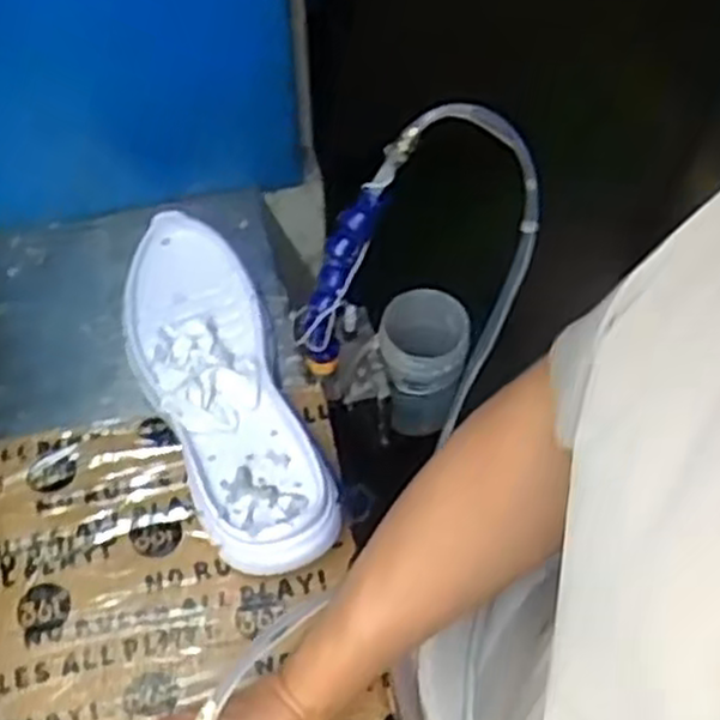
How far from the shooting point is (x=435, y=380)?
2.547ft

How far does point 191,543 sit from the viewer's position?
617mm

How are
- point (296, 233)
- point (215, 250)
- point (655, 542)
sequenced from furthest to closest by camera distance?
point (296, 233) > point (215, 250) > point (655, 542)

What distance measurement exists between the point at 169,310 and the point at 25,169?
22.3 centimetres

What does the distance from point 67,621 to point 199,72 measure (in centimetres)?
42.8

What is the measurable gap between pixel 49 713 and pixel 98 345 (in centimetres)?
27.7

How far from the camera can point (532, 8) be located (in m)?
1.343

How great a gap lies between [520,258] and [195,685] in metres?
0.360

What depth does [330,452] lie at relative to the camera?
654 millimetres

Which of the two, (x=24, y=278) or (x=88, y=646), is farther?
(x=24, y=278)

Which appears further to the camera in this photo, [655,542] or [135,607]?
[135,607]

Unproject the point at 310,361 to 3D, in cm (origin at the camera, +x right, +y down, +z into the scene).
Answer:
(-3.6, 0.1, 69.6)

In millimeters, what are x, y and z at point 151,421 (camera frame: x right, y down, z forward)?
(-147, 44, 665)

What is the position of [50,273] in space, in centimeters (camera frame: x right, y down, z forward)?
(-24.3, -6.7, 75.3)

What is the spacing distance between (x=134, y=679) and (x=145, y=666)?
0.010 m

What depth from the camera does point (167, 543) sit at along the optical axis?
2.035ft

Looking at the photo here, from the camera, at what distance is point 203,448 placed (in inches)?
25.12

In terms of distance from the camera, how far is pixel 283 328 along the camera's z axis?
2.324 ft

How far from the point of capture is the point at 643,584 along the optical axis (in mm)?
272

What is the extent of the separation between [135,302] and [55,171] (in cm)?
19.9

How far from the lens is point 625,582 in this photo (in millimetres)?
278

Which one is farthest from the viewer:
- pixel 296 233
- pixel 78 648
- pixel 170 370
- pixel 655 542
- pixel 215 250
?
pixel 296 233

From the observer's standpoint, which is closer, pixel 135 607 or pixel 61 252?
pixel 135 607
